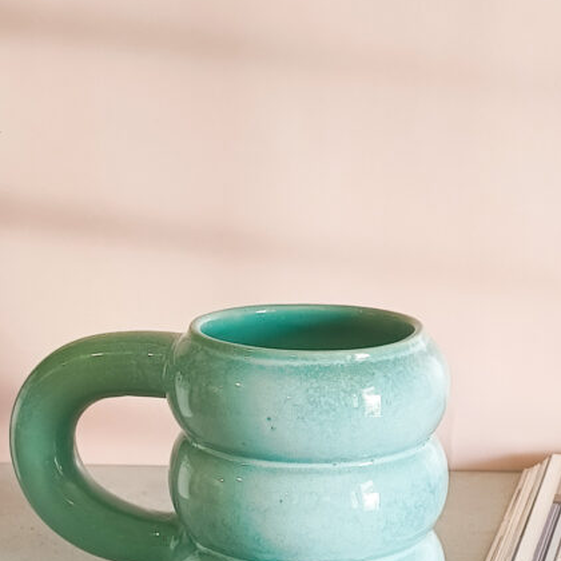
Prompt: What gripper opening do I need for the mug handle @ (62, 458)?
A: 5.3 centimeters B: 1.1 centimeters C: 2.4 centimeters
Response: A

Prompt: I'd like the real length of the mug opening, please.
A: 13.5 centimeters B: 7.4 centimeters
Response: B

Prompt: If you measured the mug rim with a tape, what would you get along its longest side?
A: 7.1 centimeters B: 15.4 centimeters
Response: A

Prompt: Tell me how far it is between the ceramic mug @ (267, 477) and the mug handle @ (62, 458).
A: 12.1 centimeters B: 8.3 centimeters C: 25.5 centimeters D: 17.5 centimeters
Response: B

